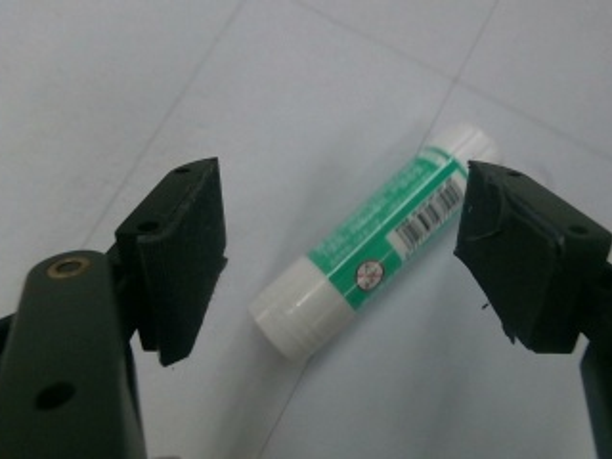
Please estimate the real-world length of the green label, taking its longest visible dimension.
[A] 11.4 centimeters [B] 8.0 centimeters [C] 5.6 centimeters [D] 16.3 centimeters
[C]
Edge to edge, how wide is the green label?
2.2 centimeters.
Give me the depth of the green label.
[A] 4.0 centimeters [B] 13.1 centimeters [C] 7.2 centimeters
[B]
